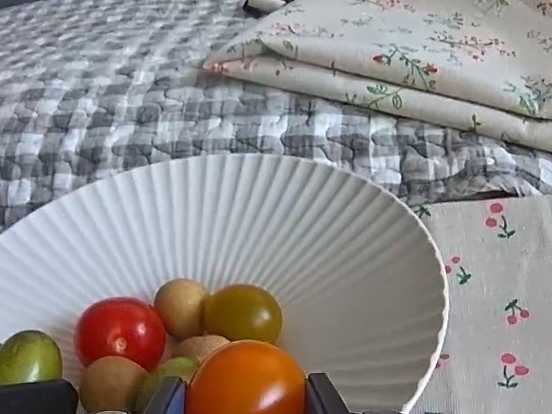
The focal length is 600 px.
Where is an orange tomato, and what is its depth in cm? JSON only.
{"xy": [243, 405], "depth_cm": 12.8}
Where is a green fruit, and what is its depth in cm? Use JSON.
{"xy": [30, 355], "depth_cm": 20.0}
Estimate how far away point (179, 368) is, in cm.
20.2
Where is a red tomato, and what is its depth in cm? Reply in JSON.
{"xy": [124, 326], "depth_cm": 22.9}
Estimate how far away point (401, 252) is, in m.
0.234
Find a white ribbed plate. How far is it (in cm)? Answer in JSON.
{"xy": [354, 272], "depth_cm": 24.4}
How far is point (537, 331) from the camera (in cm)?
23.0
